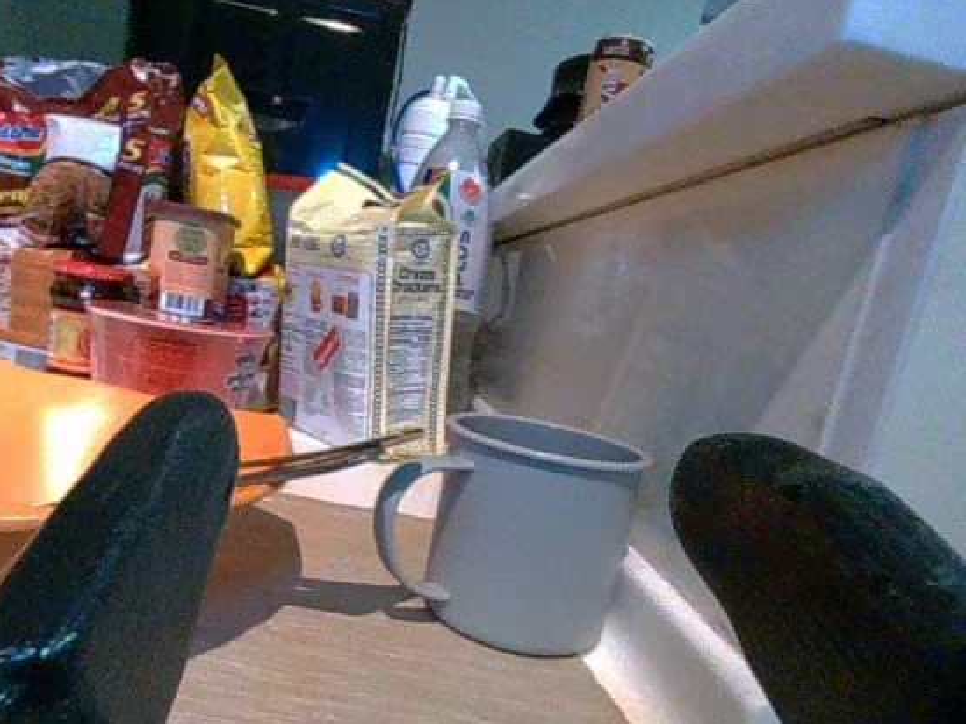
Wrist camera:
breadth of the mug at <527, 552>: 3.9 in
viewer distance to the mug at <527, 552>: 10.4 in
